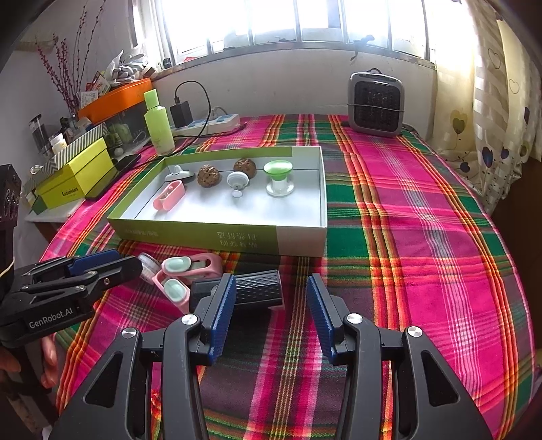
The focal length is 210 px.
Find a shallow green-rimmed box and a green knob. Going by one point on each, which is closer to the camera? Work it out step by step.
Shallow green-rimmed box: pixel (209, 228), depth: about 16.7 cm
Green knob: pixel (277, 170), depth: about 22.0 cm
Comparison: 16.7 < 22.0
Closer: shallow green-rimmed box
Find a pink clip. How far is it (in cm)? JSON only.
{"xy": [173, 191], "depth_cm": 24.5}
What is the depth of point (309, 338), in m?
0.125
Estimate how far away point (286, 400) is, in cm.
9.5
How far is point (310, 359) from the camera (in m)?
0.114
